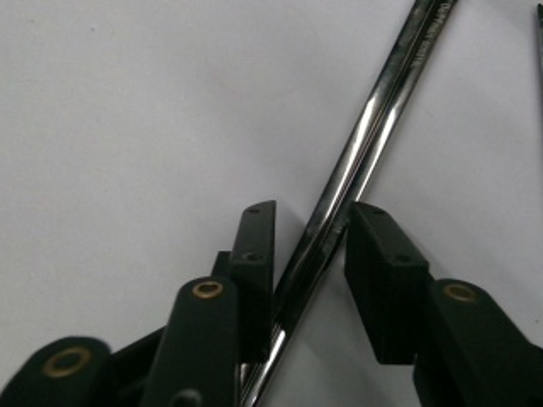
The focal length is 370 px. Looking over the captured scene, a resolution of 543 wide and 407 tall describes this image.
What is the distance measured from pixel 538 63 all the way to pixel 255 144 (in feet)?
0.33

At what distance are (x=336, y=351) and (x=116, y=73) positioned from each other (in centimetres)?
11.3

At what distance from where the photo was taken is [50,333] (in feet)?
0.34

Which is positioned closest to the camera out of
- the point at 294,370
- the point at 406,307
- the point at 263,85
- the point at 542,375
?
the point at 542,375

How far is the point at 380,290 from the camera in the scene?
0.07 meters

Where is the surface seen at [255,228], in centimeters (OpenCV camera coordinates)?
(-0.4, 0.5, 8.1)

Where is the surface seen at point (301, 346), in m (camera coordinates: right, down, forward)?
(0.008, 0.040, 0.103)

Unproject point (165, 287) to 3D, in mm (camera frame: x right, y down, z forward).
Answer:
(-31, 24, 108)

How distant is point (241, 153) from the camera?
0.385 ft

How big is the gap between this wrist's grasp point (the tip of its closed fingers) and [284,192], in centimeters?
1.2

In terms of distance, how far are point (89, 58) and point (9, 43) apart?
0.097ft

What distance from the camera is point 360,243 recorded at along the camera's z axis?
8.3cm

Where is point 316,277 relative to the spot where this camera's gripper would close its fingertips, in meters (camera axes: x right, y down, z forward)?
(0.003, 0.015, -0.004)

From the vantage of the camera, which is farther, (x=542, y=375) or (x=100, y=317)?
(x=100, y=317)

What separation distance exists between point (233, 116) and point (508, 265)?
0.314ft

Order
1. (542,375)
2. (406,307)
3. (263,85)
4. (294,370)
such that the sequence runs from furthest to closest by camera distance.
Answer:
(263,85) > (294,370) > (406,307) > (542,375)

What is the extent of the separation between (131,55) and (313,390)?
12.1 centimetres

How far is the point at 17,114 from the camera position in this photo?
0.399 feet

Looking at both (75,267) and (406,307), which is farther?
(75,267)

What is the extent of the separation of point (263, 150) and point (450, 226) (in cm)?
6.2

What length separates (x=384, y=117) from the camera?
120mm

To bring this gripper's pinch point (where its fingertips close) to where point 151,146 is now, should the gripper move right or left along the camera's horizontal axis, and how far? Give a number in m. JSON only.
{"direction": "left", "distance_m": 0.048}

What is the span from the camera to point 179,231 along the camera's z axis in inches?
4.39

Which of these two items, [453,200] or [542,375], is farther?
[453,200]

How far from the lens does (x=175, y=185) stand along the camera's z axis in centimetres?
11.5

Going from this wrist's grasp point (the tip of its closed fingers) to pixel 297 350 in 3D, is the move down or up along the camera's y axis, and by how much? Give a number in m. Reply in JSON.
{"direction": "down", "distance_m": 0.035}

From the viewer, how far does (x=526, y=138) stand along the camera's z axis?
4.62 inches
